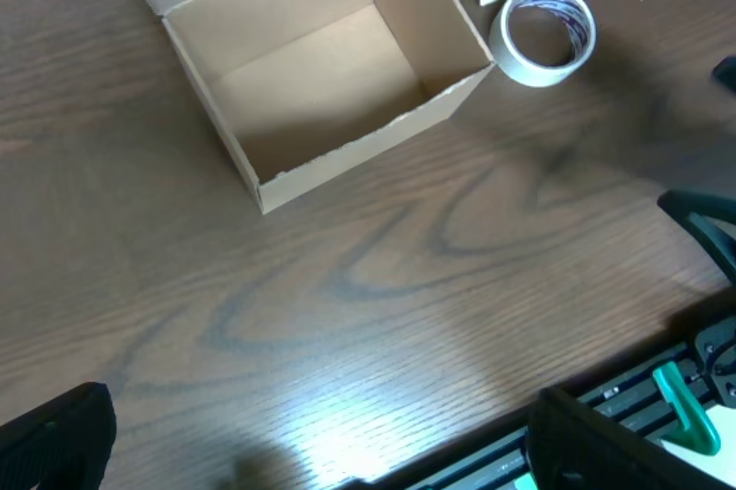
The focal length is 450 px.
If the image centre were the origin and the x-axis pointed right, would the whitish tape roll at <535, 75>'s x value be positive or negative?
Positive
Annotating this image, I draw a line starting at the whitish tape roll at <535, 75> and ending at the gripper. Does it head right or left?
Left
